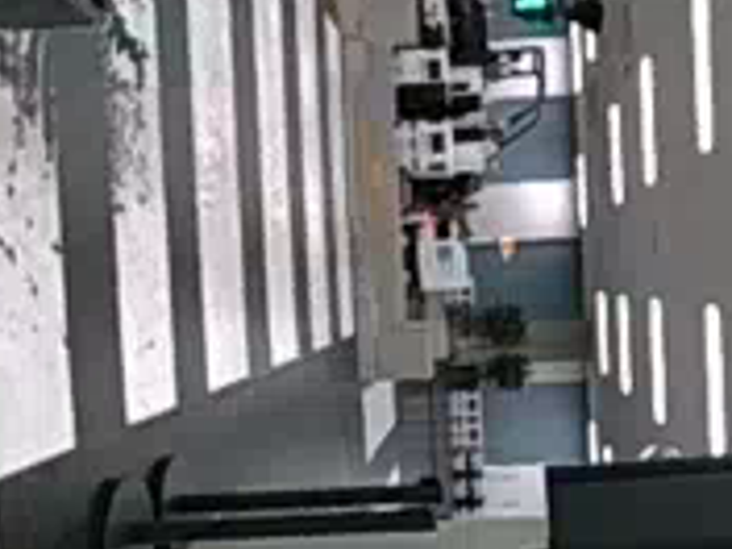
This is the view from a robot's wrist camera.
- Determine whether the surface at <264, 422> is positioned at a distance of less than 20 feet from the camera. Yes or no?
- Yes.
- How far into the scene is the surface at <97, 447>, counting from the camera? Report lengths in feet. No need to be exact. Answer in a sentence.
- I'd say 8 feet.
- What's the range from the camera to the surface at <18, 205>? Report lengths in feet. No need to be exact. Tell me briefly.
- Somewhere near 7 feet.
- How far away from the viewer does the surface at <218, 81> sit? Report lengths in feet. No need to be exact. Tell me briefly.
- 12 feet or so.
- How much farther than the surface at <234, 131> is the surface at <709, 214> from the camera? Report lengths in feet. No need to be exact. Tell me briefly.
- 8 feet behind.
- how far between the surface at <234, 131> and the surface at <18, 205>
Report lengths in feet. No need to be exact. Answer in a sentence.
- It comes to 6 feet.
